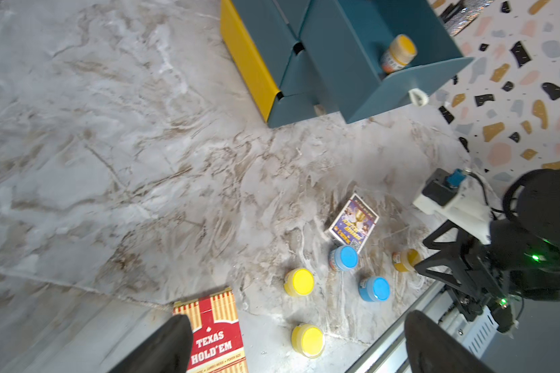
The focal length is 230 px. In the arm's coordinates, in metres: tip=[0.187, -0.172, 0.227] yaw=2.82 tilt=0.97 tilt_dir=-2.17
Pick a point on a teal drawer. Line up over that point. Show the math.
Teal drawer: pixel (349, 30)
Going straight down, the gripper lands at: (233, 316)
Gap right in the picture: about 0.052 m
Gap up in the picture: about 0.225 m
Picture right, in the arm's axes = (cos(yaw), sin(yaw)) = (cos(2.82), sin(2.82)) = (-0.949, 0.316)
Picture up, in the arm's axes = (-sin(yaw), cos(yaw)) = (-0.316, -0.949)
Move = gap right * picture right + gap up * picture up = 0.052 * (-0.949, 0.316) + 0.225 * (-0.316, -0.949) = (-0.120, -0.197) m
Goal = tip + move = (0.187, -0.172) + (-0.120, -0.197) = (0.067, -0.369) m
Length of the move = sqrt((-0.120)^2 + (-0.197)^2) = 0.231 m
Lined up before moving (within 0.02 m)? 0.231 >= 0.02, so no
